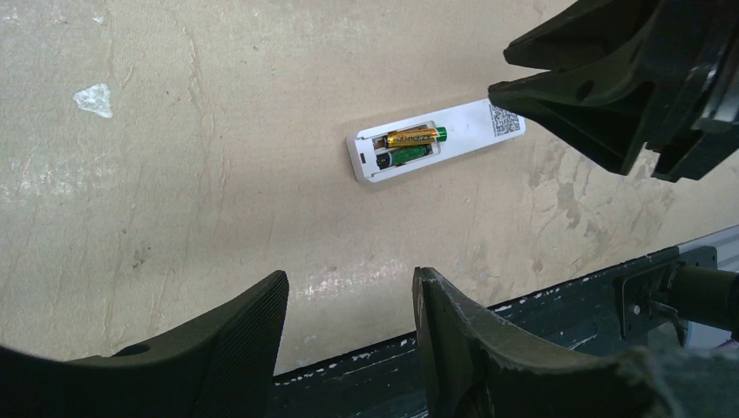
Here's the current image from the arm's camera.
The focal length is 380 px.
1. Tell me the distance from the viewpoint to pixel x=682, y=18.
around 9.7 cm
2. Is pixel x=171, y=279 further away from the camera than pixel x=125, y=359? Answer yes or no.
yes
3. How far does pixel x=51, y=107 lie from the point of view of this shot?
around 18.7 cm
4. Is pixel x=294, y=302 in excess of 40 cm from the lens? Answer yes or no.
no
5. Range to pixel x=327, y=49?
around 24.8 cm
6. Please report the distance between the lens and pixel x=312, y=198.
around 25.0 cm
